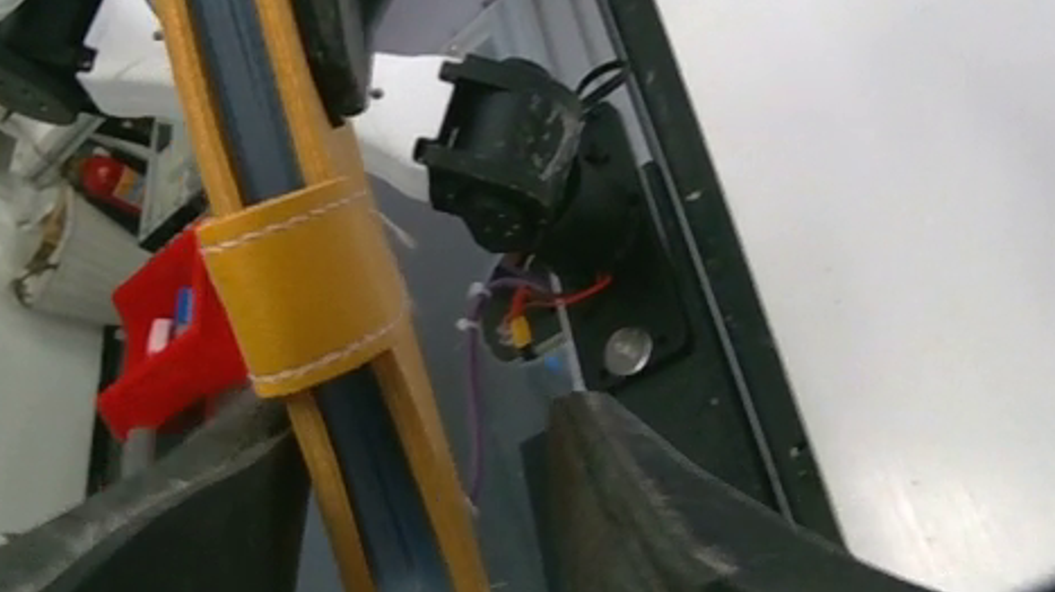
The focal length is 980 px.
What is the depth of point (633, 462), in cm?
10.5
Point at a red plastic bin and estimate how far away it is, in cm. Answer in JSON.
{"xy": [170, 380], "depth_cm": 79.8}
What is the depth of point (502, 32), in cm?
77.2
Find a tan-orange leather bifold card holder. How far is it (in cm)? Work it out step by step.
Position in the image: (297, 256)
Edge pixels: (217, 289), (382, 234)
Size in pixels = sqrt((382 - 217)^2 + (289 - 234)^2) = 174 px
Real size: about 2.1 cm
Depth = focal length * real size / size in pixels = 980 * 2.1 / 174 = 11.8 cm
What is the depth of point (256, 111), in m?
0.120
